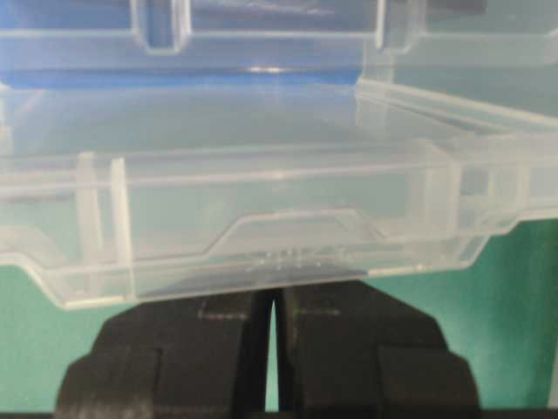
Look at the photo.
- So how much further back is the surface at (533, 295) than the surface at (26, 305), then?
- 5.9 centimetres.
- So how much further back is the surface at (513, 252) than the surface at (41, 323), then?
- 4.5 centimetres.
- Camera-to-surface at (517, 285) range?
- 33.4 centimetres.
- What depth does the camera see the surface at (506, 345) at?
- 34.4 centimetres.
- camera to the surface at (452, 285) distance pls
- 32.7 centimetres.
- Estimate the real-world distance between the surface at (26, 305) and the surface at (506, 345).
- 27.3 centimetres.
